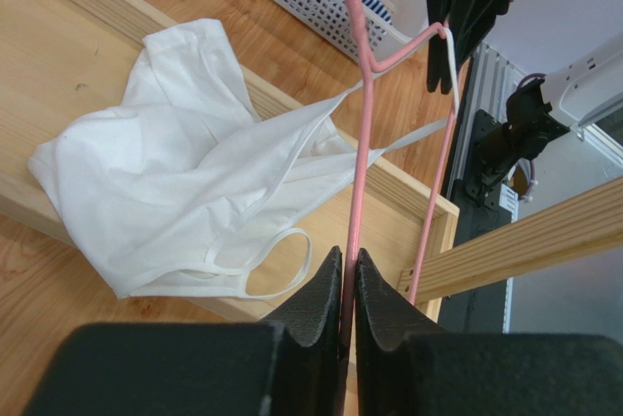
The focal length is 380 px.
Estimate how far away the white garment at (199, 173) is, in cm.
33.0
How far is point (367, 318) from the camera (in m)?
0.083
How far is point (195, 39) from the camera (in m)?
0.385
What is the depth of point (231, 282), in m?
0.324
